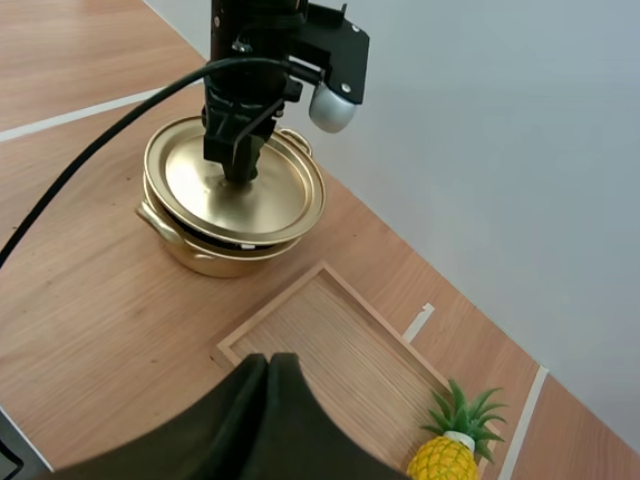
Query: Give me the range from the camera to the spot at (415, 86). (Unit: cm) Roughly is fine.
Result: 48 cm
Query: Out of the spot at (162, 78) and the spot at (80, 226), which is closer in?
Result: the spot at (80, 226)
Query: How far is the spot at (605, 319) from the spot at (455, 128) in cm? Roughly is fine.
Result: 27 cm
Query: What's the depth of the spot at (455, 128) in this frame in cm? Roughly is fine.
Result: 48 cm
